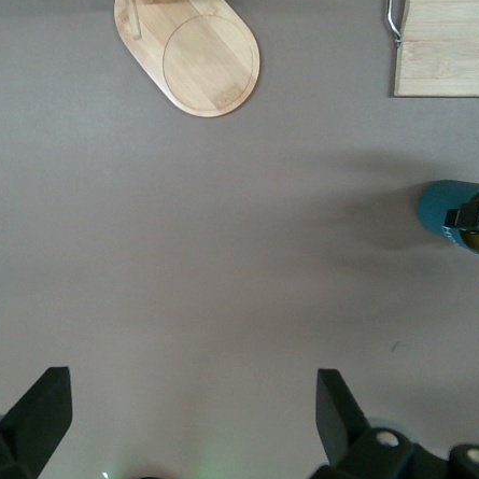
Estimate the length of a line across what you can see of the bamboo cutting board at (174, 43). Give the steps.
Real size ≈ 13.4 cm
Opposite edges: (145, 69), (224, 1)
Size in pixels = √((224 − 145)² + (69 − 1)²) = 104 px
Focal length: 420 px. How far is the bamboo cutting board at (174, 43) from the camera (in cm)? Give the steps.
Distance = focal length × real size / size in pixels = 420 × 13.4 / 104 = 54.1 cm
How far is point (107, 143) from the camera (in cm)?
58.8
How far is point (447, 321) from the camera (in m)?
0.61
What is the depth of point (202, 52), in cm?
54.6
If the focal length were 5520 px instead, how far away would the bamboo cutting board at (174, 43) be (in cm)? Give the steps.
Distance = focal length × real size / size in pixels = 5520 × 13.4 / 104 = 711.2 cm
